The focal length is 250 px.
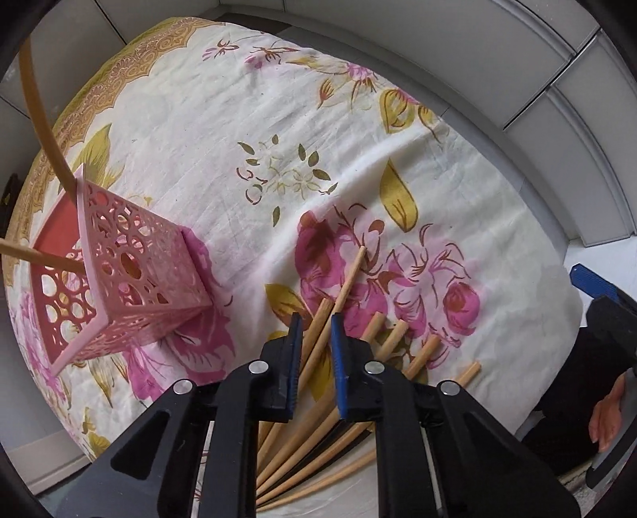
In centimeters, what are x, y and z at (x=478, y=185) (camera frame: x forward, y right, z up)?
(16.0, 12.8, 6.0)

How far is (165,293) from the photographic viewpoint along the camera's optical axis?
10.8cm

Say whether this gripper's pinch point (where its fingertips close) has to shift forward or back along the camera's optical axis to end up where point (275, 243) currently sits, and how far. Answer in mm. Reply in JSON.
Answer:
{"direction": "forward", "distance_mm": 29}

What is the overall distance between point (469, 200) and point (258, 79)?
212 millimetres

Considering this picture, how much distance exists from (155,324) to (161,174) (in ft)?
0.437

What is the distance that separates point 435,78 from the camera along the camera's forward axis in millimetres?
444

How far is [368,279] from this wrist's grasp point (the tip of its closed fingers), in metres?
0.048

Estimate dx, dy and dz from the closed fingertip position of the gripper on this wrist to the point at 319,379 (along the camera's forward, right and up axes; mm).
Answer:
(20, 1, -44)

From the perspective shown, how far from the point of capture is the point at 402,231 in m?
0.159

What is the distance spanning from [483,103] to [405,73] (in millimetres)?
242

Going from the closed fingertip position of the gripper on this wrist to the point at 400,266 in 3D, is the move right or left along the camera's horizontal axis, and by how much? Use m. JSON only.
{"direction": "right", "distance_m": 0.055}

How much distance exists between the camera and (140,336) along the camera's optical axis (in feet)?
0.368

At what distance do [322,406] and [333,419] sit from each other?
0.039 feet

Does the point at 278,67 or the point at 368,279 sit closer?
the point at 368,279

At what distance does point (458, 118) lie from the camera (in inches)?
20.10

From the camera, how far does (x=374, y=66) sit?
0.534 meters

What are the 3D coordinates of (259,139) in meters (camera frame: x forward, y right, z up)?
(0.171, -0.046, 0.094)

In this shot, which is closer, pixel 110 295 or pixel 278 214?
pixel 110 295

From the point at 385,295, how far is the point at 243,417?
0.121 meters

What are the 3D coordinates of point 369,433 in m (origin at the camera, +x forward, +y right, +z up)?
(0.142, 0.036, -0.124)

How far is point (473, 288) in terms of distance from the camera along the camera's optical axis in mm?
153

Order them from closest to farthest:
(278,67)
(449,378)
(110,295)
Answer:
(110,295), (449,378), (278,67)

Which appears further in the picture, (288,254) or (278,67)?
(278,67)

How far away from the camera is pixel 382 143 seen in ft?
0.541

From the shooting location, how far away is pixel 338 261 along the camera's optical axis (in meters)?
0.159

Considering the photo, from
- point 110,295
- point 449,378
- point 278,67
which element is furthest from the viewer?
point 278,67

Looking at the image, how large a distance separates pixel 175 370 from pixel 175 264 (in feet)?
0.287
